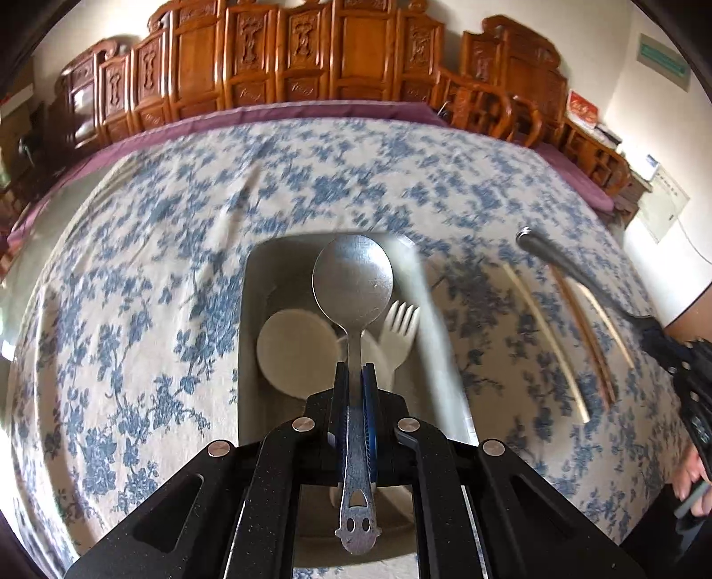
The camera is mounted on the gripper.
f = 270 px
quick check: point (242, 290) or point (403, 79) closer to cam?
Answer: point (242, 290)
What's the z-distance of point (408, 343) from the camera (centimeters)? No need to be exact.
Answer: 20
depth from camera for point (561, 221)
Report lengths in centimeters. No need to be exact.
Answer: 36
